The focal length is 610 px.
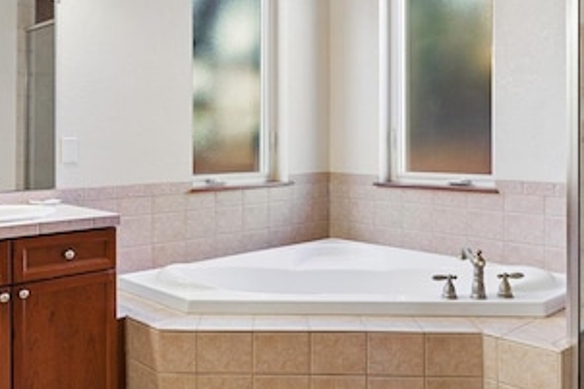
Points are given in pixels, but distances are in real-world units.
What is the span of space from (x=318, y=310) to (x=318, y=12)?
2.11 meters

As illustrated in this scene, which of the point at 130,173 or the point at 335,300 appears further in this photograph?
the point at 130,173

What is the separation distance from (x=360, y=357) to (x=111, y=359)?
904mm

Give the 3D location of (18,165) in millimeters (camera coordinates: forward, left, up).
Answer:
(2463, 1144, 122)

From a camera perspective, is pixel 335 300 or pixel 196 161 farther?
pixel 196 161

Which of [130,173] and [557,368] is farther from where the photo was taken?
[130,173]

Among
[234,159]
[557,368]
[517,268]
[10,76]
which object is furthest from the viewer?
[234,159]

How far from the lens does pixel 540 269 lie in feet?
9.27

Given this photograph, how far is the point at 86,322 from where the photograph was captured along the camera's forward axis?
217 centimetres

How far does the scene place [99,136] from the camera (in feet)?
8.90

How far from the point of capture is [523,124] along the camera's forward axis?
3007mm

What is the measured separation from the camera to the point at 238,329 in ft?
7.05

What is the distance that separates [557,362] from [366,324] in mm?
605

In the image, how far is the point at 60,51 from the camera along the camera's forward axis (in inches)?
100

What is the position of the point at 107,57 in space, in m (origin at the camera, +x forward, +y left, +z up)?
(2.71, 0.85, 0.63)

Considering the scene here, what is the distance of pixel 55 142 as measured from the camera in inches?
100

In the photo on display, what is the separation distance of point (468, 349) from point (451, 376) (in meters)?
0.11

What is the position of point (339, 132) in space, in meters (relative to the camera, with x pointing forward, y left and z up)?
(3.77, -0.28, 0.39)

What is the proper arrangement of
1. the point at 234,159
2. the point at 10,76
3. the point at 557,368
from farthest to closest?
the point at 234,159 > the point at 10,76 > the point at 557,368

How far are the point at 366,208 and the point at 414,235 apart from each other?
35 centimetres

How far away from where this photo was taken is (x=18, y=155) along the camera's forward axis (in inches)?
96.9

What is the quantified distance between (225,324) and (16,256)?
75cm

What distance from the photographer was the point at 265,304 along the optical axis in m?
2.28
